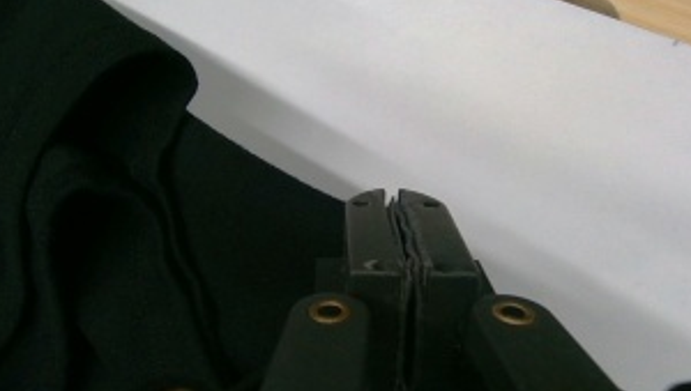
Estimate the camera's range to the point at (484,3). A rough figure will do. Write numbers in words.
Twenty-five centimetres.
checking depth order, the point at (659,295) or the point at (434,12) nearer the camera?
The point at (659,295).
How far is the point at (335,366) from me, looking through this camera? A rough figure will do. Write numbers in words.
Six centimetres.
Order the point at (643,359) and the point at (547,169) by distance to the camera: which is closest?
The point at (643,359).
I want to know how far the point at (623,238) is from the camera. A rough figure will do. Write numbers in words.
Nineteen centimetres.
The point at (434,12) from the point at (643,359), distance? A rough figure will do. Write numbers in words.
Eighteen centimetres.
